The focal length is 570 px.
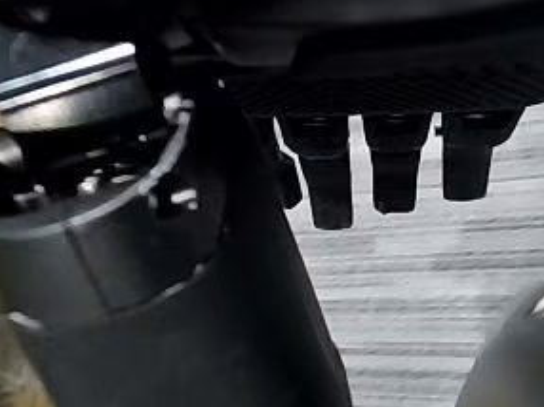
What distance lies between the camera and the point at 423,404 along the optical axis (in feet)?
1.874

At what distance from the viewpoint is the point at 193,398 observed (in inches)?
2.57

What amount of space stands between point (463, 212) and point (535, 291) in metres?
0.112

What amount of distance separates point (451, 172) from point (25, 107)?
0.318 ft

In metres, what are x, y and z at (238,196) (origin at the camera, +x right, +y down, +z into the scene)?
(-0.004, -0.001, 0.064)

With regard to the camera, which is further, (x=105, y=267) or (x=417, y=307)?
(x=417, y=307)

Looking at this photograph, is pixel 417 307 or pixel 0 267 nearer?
pixel 0 267

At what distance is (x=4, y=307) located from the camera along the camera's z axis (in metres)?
0.064

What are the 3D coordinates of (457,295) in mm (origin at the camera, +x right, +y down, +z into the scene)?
(194, 97, 581)

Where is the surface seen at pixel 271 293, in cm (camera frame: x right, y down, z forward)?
(0.0, 1.1, 6.7)

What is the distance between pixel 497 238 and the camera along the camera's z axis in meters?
0.576

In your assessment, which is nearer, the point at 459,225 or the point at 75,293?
the point at 75,293

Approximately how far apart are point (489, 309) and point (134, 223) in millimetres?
567

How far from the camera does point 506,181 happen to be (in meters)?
0.587

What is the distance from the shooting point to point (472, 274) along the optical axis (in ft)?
1.899

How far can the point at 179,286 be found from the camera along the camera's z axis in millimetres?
60

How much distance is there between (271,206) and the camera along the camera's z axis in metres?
0.069

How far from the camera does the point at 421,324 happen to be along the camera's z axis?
1.940ft

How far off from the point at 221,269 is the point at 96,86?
2.2 cm
